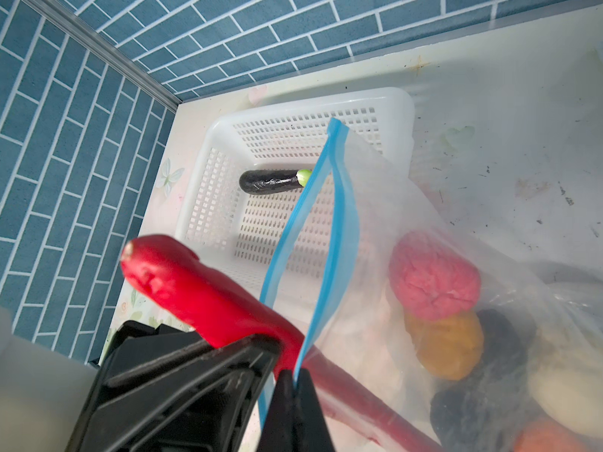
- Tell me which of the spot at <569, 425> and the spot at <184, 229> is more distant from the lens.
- My answer is the spot at <184, 229>.
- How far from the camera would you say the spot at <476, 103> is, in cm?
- It's about 36 cm away.
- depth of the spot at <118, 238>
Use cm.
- The spot at <118, 238> sits about 69 cm away.
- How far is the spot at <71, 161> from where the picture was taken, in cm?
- Close to 59 cm.
